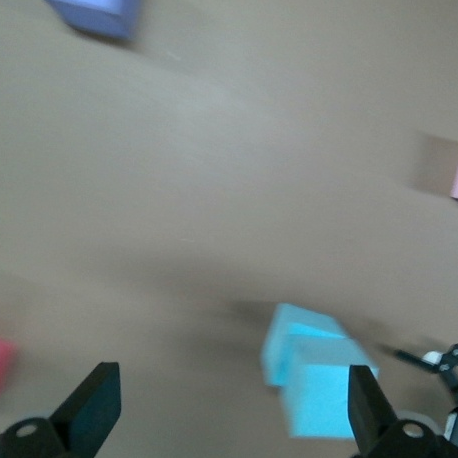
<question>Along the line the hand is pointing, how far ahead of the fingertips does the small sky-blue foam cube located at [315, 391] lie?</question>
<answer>12.7 cm</answer>
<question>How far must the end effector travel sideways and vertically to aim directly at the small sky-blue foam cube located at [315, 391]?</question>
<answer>5.3 cm right and 7.6 cm down</answer>
